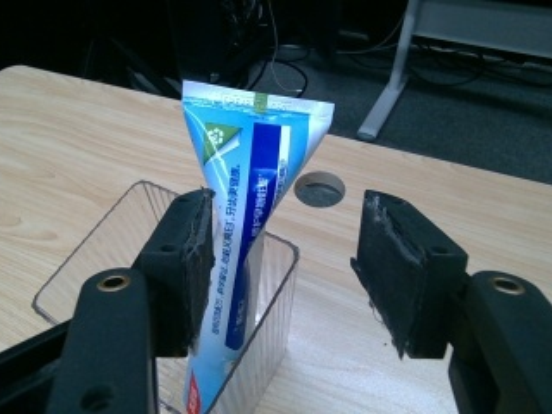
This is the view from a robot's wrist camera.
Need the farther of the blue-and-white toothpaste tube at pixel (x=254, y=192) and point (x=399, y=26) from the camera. Point (x=399, y=26).
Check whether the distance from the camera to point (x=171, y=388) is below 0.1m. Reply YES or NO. NO.
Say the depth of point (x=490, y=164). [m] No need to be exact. ~1.28m.
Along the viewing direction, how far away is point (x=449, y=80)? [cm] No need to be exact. ~162cm.
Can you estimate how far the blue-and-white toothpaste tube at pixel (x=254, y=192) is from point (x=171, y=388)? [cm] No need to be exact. ~18cm.
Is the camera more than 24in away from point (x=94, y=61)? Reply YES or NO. YES.
